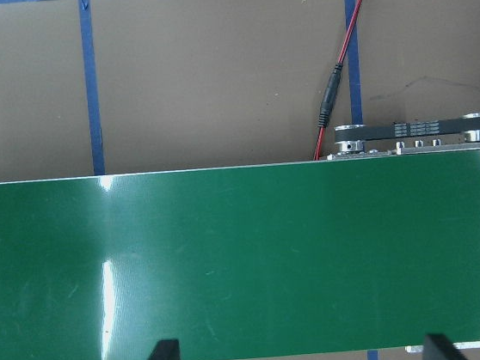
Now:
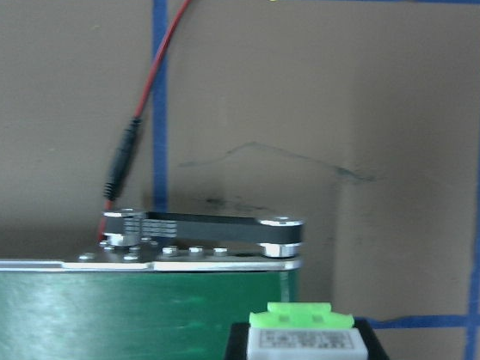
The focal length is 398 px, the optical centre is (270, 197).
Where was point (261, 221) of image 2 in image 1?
[464, 115]
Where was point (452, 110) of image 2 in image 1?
out of view
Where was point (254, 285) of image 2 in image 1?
[468, 161]
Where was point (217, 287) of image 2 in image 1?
[441, 164]
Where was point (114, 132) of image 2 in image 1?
[321, 78]
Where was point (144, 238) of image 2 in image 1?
[371, 141]
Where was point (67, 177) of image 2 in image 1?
[287, 115]
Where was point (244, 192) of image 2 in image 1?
[421, 116]
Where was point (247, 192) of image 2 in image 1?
[423, 115]
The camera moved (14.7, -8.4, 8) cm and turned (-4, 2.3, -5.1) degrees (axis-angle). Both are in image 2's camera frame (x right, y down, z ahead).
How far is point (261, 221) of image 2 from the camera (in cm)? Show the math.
Same point in image 1: (464, 115)
Lens distortion: small
With the camera's turn undone = (464, 115) rotated by (4, -2.3, 5.1) degrees = (455, 104)
Shift in x = 455 − 261 = 194 px
Pixels from centre = 455 − 270 = 185 px
Depth = (focal length × move right − pixels from centre × move ahead) / shift = (398 × 14.7 − 185 × 8) / 194 = (5850.6 − 1480) / 194 = 4370.6 / 194 = 22.5 cm
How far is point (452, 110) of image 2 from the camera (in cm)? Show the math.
Same point in image 1: out of view, so can't triangulate
Depth ≈ 28.0 cm
